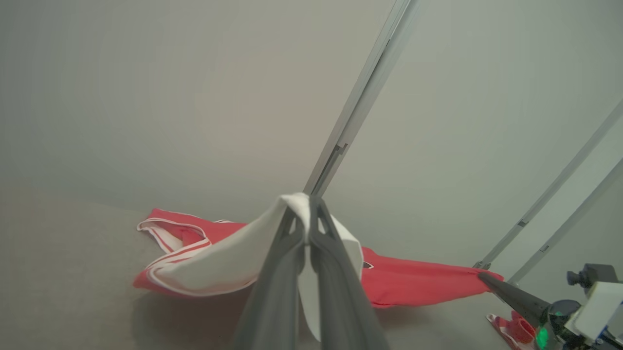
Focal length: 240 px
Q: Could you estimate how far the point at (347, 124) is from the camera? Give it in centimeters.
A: 59.8
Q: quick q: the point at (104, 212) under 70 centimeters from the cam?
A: yes
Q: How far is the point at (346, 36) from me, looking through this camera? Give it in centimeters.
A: 48.8
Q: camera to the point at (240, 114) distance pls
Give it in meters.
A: 0.523
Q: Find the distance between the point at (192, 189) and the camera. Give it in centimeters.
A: 57.9
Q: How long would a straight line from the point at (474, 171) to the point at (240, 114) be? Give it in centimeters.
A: 77.2
